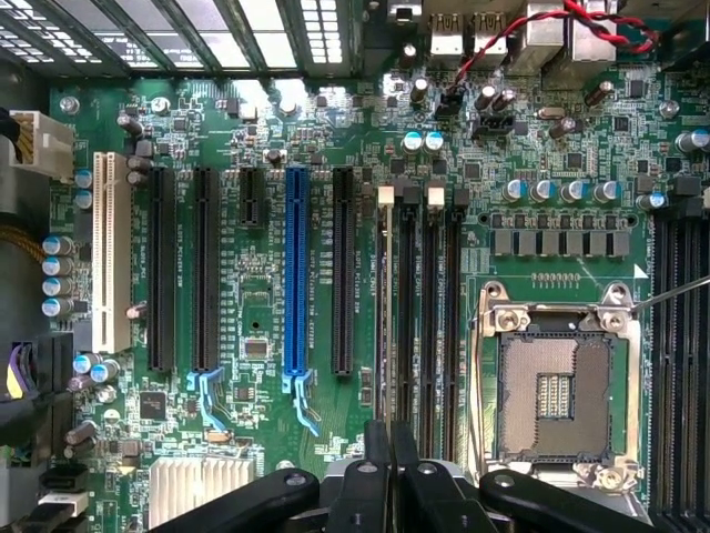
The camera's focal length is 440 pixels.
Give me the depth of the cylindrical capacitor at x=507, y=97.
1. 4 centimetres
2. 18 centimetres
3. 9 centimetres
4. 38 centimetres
2
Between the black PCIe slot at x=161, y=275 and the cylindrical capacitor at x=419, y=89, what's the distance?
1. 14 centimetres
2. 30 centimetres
1
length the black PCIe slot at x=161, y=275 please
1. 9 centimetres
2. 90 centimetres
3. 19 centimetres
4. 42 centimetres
1
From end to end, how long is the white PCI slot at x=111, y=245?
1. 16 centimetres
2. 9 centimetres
2
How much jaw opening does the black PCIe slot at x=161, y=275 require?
1 centimetre
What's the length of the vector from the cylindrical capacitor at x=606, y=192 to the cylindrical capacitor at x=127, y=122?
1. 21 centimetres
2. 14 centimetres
1
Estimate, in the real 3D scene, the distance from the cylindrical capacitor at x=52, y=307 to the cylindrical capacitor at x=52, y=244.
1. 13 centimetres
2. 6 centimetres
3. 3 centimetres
3
